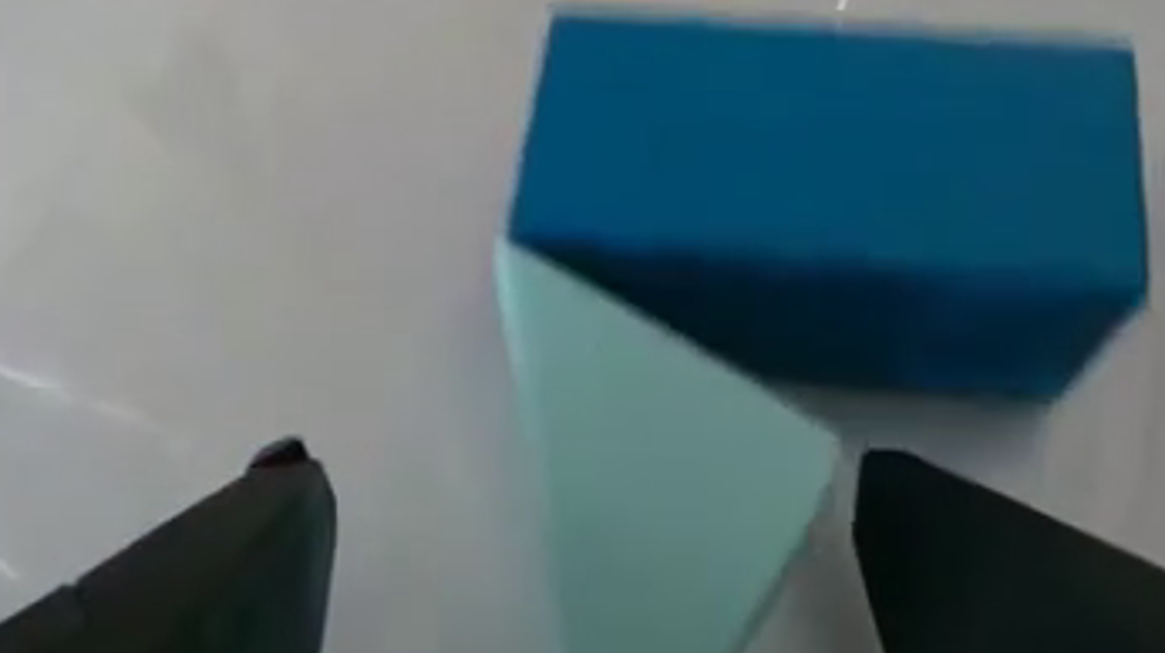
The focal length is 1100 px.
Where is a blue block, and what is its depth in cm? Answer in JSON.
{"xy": [846, 193], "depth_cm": 9.9}
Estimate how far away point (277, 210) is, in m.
0.139
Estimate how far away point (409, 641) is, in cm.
11.4
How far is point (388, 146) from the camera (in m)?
0.141
